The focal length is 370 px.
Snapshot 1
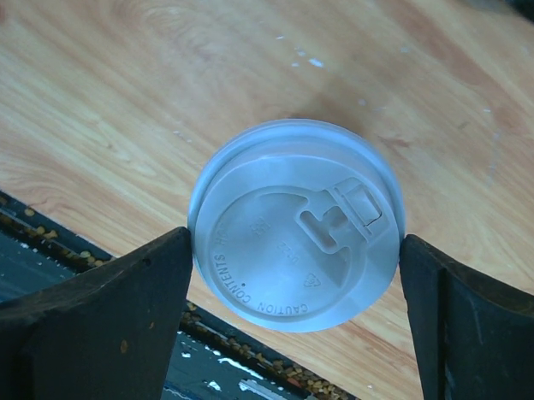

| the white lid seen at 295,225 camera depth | 0.133 m |
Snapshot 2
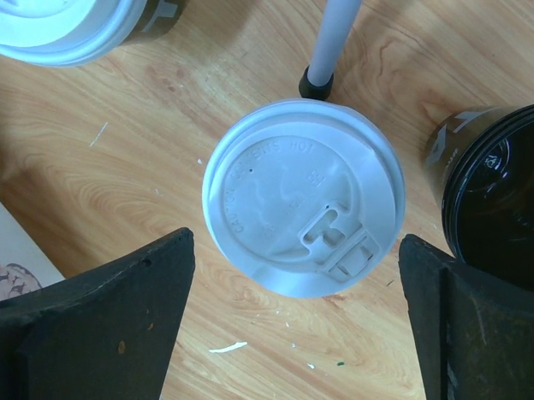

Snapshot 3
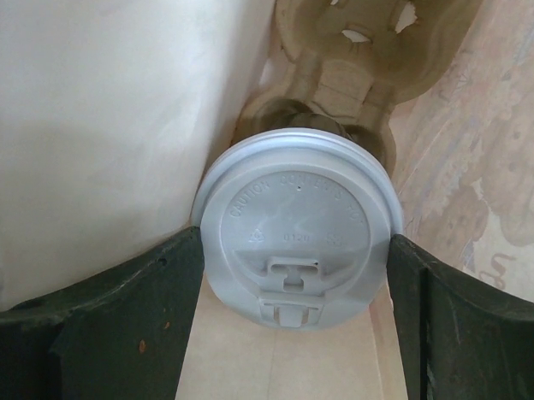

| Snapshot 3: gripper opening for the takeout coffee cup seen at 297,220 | 0.076 m |
